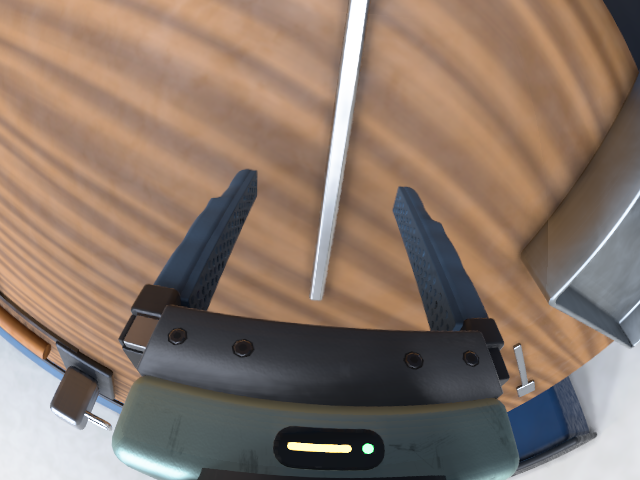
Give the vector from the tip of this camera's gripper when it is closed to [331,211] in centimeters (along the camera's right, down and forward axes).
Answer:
(0.6, 0.4, 9.1)

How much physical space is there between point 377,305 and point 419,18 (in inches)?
11.94

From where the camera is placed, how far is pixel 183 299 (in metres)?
0.08

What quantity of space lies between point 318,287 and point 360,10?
26.5 centimetres

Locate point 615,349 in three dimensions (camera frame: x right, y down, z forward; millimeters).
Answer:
(2273, 842, 1279)

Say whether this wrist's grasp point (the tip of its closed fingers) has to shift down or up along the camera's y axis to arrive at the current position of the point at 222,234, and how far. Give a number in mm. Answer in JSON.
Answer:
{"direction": "down", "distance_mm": 27}

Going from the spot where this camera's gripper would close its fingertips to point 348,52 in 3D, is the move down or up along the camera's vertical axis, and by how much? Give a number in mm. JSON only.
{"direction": "up", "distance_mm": 105}

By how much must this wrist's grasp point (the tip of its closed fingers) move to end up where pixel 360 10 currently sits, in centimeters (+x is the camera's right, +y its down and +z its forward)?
(2.4, -13.2, -0.8)

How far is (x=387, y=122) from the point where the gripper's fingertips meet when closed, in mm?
97

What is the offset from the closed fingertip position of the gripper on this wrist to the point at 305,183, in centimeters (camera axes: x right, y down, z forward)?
(-1.7, -2.1, 8.7)

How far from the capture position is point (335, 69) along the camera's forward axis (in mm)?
194

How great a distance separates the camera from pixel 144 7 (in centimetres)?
15.4

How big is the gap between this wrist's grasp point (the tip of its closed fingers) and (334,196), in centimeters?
8.3

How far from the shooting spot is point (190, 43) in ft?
0.59

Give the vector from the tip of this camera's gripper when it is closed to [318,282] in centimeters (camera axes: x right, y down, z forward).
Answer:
(-0.6, 7.4, 14.3)

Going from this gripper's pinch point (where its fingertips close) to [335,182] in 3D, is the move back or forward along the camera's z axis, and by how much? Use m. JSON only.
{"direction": "forward", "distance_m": 0.074}

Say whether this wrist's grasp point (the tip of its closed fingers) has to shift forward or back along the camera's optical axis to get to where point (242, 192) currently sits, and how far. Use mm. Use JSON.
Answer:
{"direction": "back", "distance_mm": 31}

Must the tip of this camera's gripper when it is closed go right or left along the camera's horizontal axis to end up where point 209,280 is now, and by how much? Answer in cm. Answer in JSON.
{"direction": "left", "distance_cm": 4.3}

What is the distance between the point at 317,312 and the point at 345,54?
0.28 m

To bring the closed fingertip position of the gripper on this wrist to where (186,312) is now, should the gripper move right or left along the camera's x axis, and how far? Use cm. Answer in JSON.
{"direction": "left", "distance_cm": 3.5}
